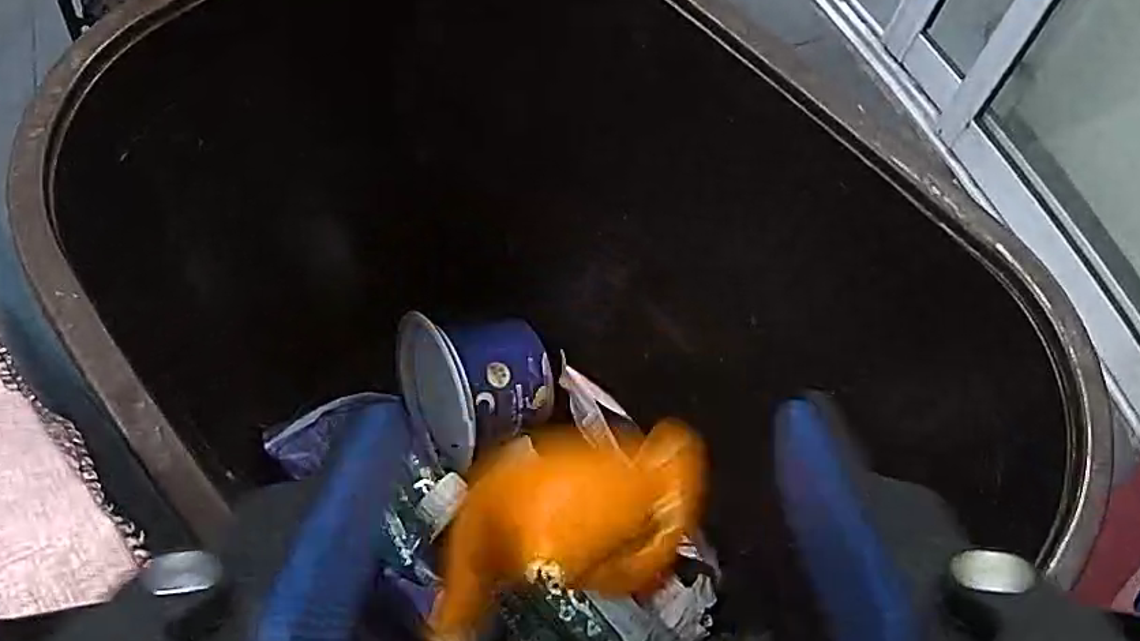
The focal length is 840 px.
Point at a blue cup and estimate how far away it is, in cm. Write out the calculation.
Position in the image: (477, 386)
Edges: (401, 391), (554, 391)
Apparent size = 554 - 401 = 153 px
Actual size: about 7.9 cm
Depth = focal length * actual size / apparent size = 840 * 7.9 / 153 = 43.4 cm
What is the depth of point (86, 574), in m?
0.088
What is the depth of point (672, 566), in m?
0.385
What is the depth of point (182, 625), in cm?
6.7
